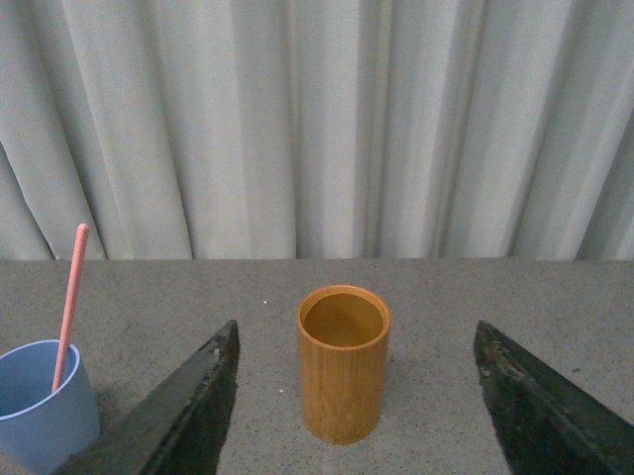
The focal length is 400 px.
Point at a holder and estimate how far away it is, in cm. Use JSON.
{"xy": [343, 362], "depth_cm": 30.9}
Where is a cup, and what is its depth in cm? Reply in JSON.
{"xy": [46, 406], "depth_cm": 29.1}
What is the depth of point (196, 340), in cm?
48.4
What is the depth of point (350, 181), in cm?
58.1
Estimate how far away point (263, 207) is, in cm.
59.1
